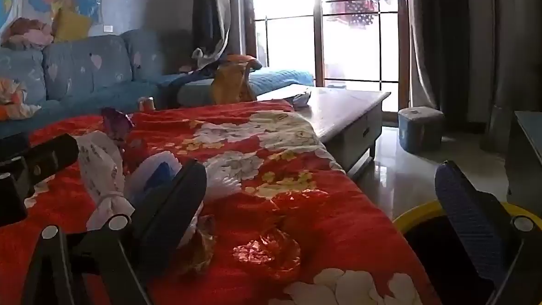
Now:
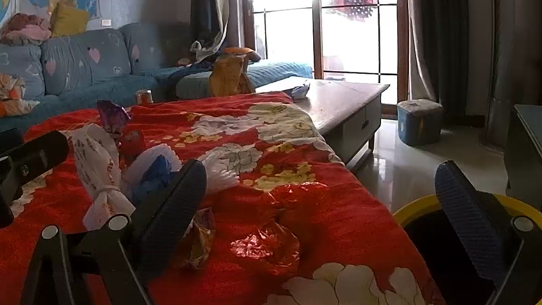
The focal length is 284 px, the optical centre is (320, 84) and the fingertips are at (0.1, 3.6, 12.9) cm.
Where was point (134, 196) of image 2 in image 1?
[137, 202]
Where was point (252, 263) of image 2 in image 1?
[254, 268]
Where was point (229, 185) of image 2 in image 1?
[231, 192]
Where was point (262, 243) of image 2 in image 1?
[264, 249]
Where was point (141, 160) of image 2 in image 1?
[145, 167]
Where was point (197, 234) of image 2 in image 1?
[200, 240]
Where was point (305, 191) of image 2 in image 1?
[306, 198]
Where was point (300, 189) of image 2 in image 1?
[301, 197]
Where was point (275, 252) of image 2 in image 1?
[277, 257]
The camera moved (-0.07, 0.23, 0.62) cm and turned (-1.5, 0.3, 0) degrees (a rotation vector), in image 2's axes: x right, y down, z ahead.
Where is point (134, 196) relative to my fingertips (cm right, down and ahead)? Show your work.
Same point in image 1: (137, 202)
Lens distortion: too large to triangulate
Depth ≈ 22.1 cm
Right of the camera ≈ -18.6 cm
Down from the camera ≈ 11.1 cm
Offset = (right, down, depth) - fingertips = (-18.6, 11.1, 22.1) - (0.1, 3.6, 12.9) = (-18.7, 7.5, 9.2) cm
Is that point where the fingertips would close? no
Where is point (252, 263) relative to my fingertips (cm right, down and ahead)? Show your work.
Same point in image 1: (254, 268)
Lens distortion: too large to triangulate
Depth ≈ 16.8 cm
Right of the camera ≈ -4.8 cm
Down from the camera ≈ 12.7 cm
Offset = (right, down, depth) - fingertips = (-4.8, 12.7, 16.8) - (0.1, 3.6, 12.9) = (-4.9, 9.1, 3.9) cm
Is that point where the fingertips would close? no
